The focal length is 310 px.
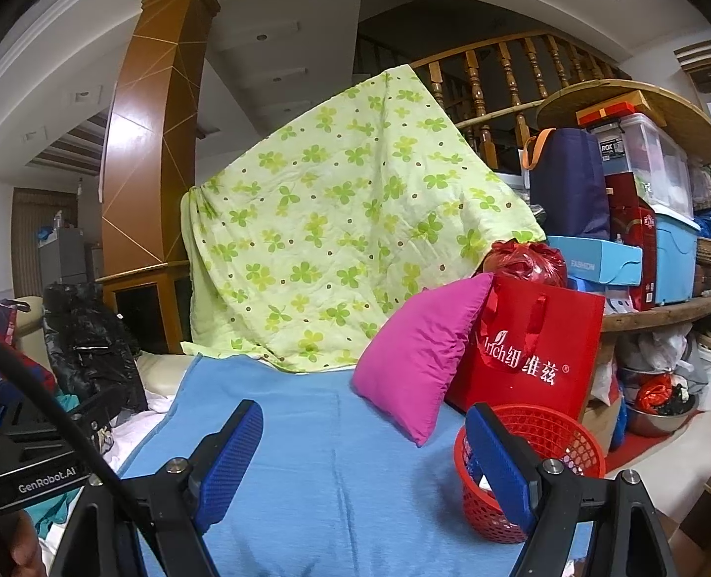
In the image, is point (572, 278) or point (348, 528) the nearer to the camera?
point (348, 528)

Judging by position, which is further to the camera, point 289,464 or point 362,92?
point 362,92

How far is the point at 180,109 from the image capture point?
114.1 cm

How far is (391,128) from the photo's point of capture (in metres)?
1.161

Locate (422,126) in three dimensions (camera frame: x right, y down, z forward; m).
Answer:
(0.278, -0.692, 1.135)

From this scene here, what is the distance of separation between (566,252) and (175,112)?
1.671m

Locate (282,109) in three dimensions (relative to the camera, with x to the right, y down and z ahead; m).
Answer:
(-1.006, -2.508, 3.606)

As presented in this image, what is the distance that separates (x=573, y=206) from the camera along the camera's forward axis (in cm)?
67.8

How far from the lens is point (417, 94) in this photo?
1201 millimetres

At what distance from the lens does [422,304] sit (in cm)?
74.1

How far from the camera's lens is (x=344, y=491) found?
439mm

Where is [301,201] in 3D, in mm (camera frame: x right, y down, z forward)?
(-237, -384, 1289)

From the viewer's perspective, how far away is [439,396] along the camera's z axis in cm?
59.0

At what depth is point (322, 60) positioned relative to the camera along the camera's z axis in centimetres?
266.3

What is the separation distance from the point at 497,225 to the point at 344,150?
2.637ft

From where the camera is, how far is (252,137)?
3.829 metres

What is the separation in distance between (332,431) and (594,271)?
75.2cm

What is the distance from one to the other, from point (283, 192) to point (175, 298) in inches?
26.05

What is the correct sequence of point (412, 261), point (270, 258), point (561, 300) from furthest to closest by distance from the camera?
point (270, 258) > point (412, 261) > point (561, 300)

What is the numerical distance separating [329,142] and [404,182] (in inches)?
18.99

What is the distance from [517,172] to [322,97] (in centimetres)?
312.9

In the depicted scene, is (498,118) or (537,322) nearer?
(537,322)

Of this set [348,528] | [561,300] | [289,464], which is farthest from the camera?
[289,464]
